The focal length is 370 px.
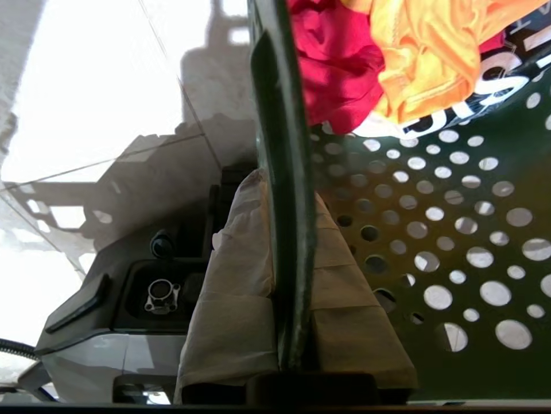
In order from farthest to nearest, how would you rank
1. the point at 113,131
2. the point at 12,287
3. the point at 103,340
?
the point at 12,287 > the point at 113,131 > the point at 103,340

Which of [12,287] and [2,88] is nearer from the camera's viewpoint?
[2,88]

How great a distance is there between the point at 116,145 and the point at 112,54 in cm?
12.0

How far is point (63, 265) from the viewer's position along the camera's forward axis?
0.63 m

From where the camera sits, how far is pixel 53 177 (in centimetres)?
50.2

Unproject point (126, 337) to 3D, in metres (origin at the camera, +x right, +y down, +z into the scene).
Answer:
(-0.132, 0.115, 0.314)

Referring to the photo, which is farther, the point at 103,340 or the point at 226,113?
the point at 226,113

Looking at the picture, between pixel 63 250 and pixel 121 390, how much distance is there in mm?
318

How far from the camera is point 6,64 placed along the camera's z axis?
39.4 centimetres

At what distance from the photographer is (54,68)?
40.4 cm

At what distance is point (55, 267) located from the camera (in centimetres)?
62.8

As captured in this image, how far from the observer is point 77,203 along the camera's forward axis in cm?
53.7

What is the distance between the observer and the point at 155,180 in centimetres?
51.8

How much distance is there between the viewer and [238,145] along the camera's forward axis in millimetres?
495

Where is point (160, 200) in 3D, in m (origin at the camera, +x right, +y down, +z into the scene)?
(-0.172, -0.010, 0.539)

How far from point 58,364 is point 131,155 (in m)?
0.27

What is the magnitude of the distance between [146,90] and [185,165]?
0.11 metres

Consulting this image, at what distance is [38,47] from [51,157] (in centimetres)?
15.2

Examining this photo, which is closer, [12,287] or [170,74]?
[170,74]

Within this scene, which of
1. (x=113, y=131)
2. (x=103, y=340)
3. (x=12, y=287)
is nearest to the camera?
(x=103, y=340)

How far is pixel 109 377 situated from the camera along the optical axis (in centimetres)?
36.4

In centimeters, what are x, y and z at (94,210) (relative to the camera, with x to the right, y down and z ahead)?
(-28.0, 0.5, 54.6)

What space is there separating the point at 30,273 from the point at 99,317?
43.7 centimetres
